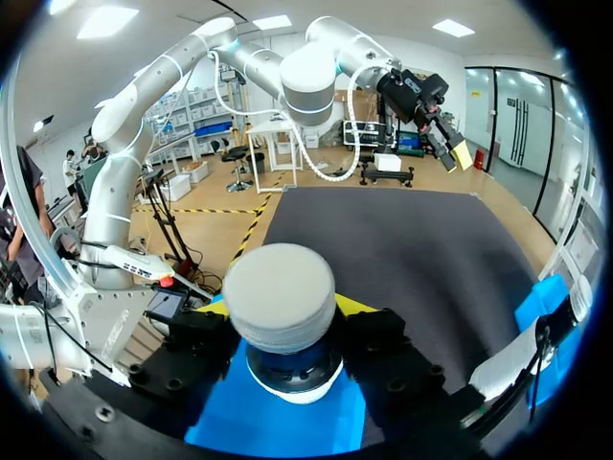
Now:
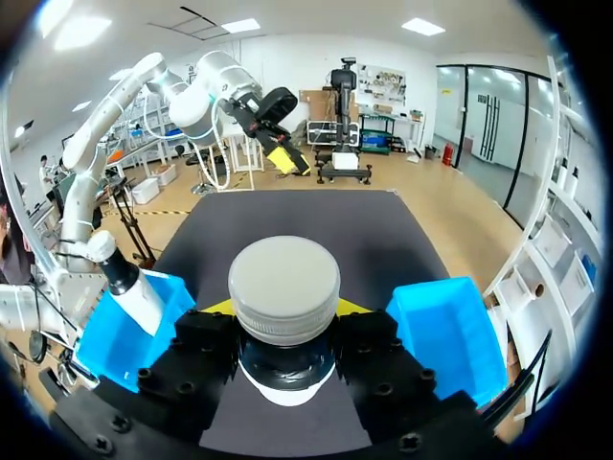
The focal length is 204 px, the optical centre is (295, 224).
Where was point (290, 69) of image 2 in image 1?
hidden
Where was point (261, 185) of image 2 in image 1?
[302, 185]
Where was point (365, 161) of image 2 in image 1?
[406, 163]
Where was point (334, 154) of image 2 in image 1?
[377, 155]
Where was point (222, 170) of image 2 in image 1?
[259, 168]
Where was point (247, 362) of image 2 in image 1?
on the gripper
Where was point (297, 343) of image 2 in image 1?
on the gripper
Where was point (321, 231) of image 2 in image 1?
[443, 235]
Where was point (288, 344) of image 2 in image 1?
on the gripper
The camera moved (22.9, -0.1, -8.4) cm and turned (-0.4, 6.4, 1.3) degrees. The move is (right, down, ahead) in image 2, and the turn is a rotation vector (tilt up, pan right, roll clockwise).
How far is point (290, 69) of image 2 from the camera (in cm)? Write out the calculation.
Match in image 1: hidden, so can't triangulate
Depth ≈ 314.7 cm
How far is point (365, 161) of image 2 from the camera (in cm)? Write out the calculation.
Match in image 1: (406, 163)
Lens distortion: too large to triangulate
Depth ≈ 302.2 cm
